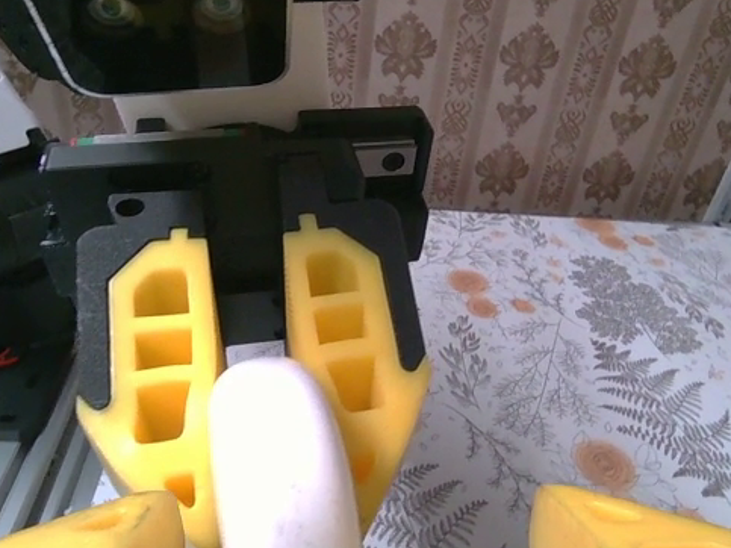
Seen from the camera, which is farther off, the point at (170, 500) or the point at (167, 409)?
the point at (167, 409)

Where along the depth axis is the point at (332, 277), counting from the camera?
5.0 inches

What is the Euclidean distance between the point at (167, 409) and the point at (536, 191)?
28.5 inches

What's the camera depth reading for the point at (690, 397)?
17.9 inches

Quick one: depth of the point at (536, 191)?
30.4 inches

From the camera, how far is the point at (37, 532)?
2.9 inches

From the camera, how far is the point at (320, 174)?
5.3 inches

